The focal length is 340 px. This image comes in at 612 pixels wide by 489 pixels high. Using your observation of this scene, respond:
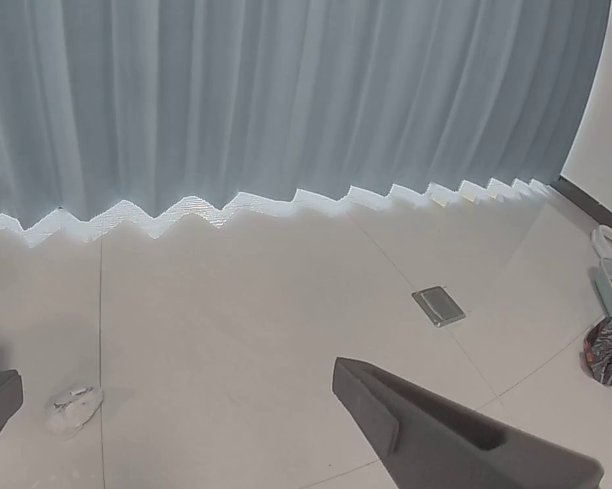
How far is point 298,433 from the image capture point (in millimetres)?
562

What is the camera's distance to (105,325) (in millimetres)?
604

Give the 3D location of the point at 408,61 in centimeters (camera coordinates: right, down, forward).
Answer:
(32.6, -50.8, 93.2)

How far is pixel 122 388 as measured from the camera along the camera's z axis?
0.523 metres

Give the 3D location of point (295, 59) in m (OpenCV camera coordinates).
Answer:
(-0.003, -0.462, 0.800)

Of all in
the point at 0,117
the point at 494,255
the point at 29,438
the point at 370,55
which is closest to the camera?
the point at 29,438

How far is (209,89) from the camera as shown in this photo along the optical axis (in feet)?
2.528

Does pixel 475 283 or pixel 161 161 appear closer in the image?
pixel 161 161

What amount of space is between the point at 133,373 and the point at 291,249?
20.01 inches

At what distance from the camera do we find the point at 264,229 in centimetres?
96.1

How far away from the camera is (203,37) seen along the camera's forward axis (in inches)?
26.40

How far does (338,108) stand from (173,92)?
0.464 m

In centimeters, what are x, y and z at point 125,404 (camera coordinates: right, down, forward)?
(-29.0, 28.9, 50.4)

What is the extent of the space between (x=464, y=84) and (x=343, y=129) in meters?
0.455

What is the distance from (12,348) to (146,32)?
0.731m

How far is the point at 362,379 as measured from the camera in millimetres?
98

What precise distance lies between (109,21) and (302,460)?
95.4cm

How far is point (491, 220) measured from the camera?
4.147 ft

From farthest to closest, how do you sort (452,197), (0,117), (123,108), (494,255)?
(452,197), (494,255), (123,108), (0,117)

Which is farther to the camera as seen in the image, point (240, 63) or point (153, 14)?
point (240, 63)

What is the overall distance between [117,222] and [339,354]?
66.8cm

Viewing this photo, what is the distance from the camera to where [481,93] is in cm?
111.3

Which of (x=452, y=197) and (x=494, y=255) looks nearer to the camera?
(x=494, y=255)
